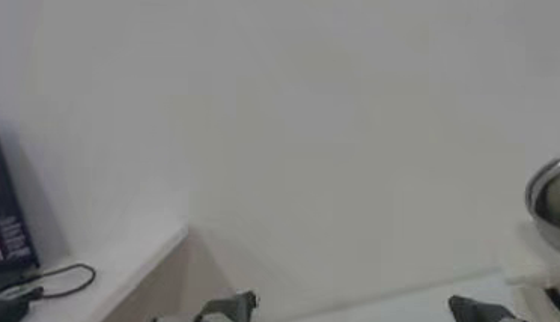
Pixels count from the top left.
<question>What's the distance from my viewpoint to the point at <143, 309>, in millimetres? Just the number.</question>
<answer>866</answer>
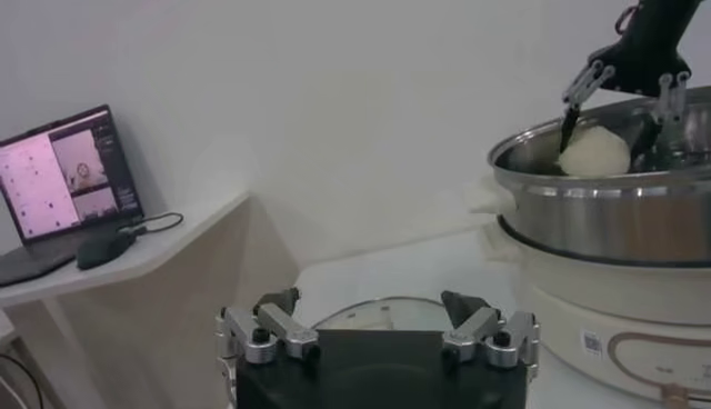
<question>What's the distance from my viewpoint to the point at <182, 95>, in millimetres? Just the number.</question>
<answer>775</answer>
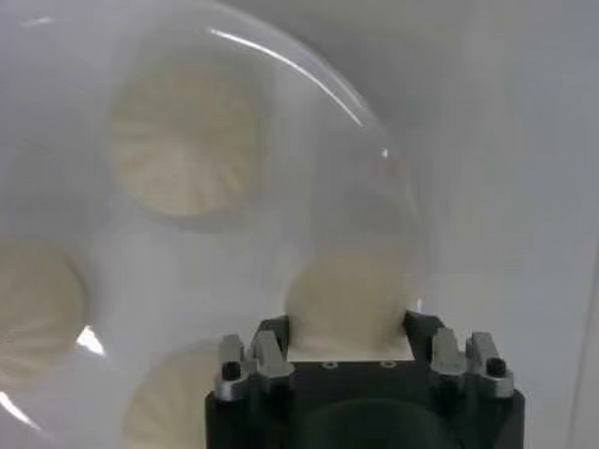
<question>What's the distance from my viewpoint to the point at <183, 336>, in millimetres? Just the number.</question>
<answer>266</answer>
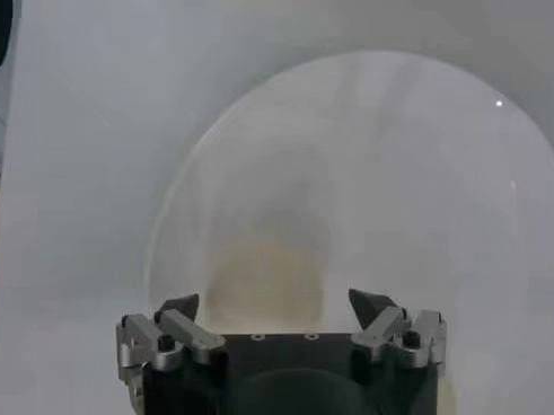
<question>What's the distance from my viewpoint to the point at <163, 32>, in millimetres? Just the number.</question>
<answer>244</answer>
